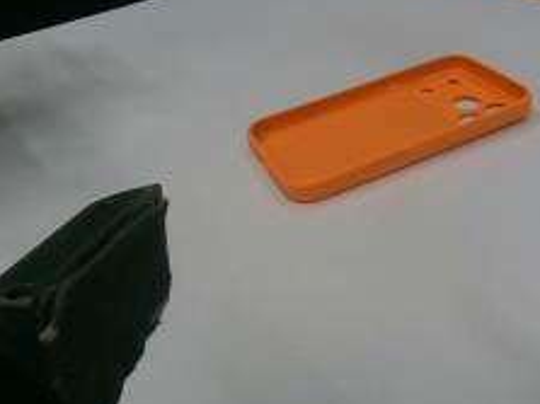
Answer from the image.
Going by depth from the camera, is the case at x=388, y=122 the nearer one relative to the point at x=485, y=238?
no
